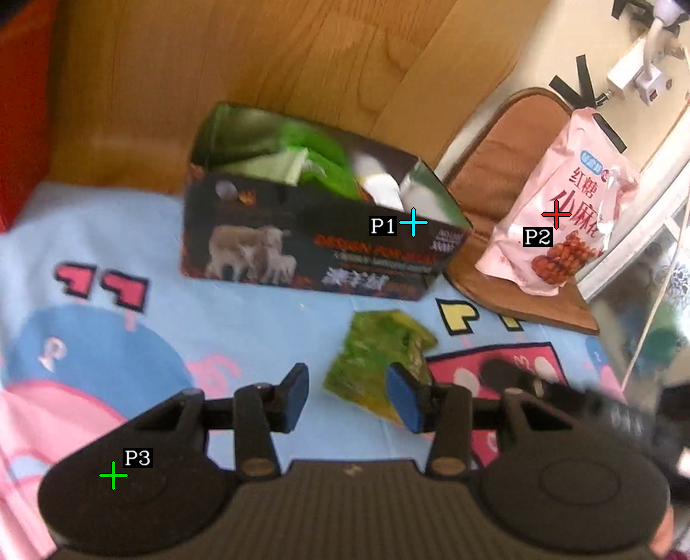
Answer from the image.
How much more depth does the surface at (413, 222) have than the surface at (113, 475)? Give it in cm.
about 15.9 centimetres
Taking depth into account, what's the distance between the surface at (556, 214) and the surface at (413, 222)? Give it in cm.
about 20.4 centimetres
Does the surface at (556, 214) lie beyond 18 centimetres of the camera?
yes
